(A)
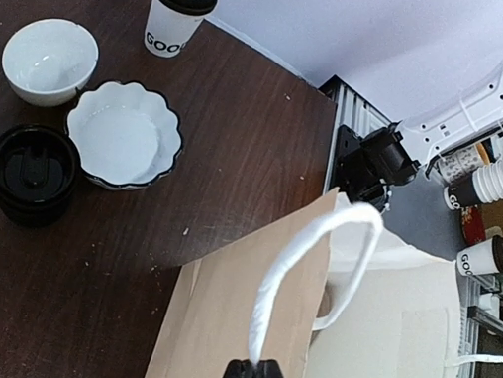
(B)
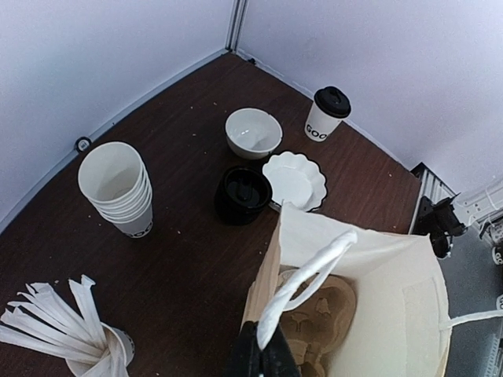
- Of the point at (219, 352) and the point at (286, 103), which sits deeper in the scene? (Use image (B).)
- The point at (286, 103)
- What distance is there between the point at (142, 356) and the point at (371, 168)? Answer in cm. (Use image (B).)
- Around 65.3 cm
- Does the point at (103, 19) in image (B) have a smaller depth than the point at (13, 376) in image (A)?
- Nope
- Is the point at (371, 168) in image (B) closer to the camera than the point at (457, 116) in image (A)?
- Nope
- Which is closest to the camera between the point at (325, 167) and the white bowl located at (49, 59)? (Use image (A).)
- The white bowl located at (49, 59)
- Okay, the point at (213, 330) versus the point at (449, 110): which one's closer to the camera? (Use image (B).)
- The point at (213, 330)
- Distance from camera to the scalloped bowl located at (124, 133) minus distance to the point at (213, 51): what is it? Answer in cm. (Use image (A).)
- Around -13.3 cm
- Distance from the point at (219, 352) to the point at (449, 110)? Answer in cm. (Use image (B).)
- Around 75.5 cm
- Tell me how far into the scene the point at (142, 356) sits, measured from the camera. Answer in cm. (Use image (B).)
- Around 34.6 cm
